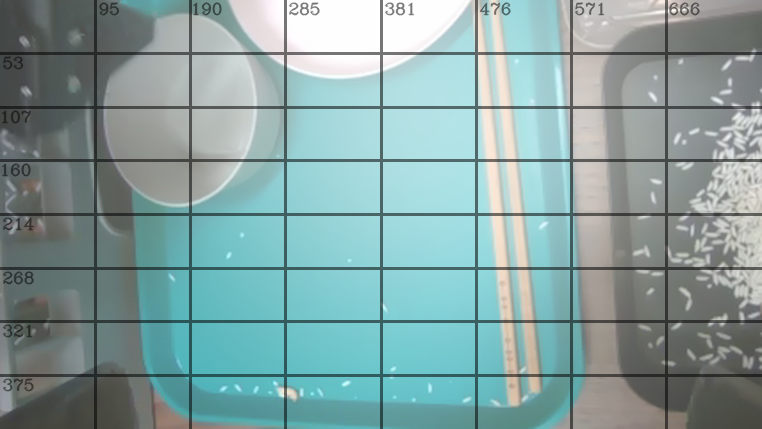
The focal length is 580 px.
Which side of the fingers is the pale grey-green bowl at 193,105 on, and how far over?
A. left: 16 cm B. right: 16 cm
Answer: A.
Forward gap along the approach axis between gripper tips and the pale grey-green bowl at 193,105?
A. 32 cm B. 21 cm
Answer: A.
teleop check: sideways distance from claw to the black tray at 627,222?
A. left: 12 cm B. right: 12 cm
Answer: B.
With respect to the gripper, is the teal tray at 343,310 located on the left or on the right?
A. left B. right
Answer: A.
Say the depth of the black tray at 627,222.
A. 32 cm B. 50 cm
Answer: A.
